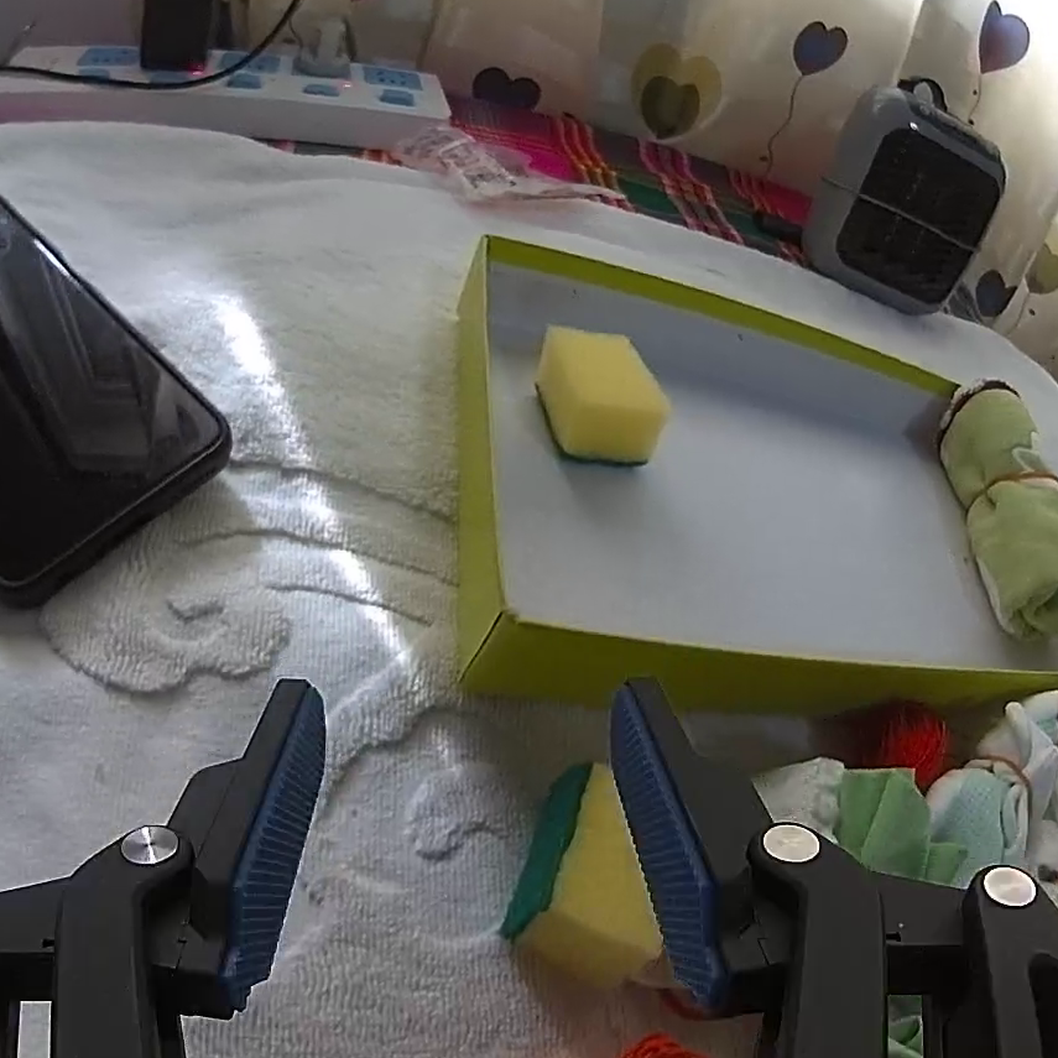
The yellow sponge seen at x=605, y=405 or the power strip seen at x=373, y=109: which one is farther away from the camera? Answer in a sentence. Of the yellow sponge seen at x=605, y=405 and the power strip seen at x=373, y=109, the one with the larger depth is the power strip.
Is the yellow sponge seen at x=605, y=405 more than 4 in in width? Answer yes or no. no
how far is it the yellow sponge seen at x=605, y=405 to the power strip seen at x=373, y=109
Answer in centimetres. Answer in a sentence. Between the yellow sponge seen at x=605, y=405 and the power strip seen at x=373, y=109, the distance is 24.3 cm.
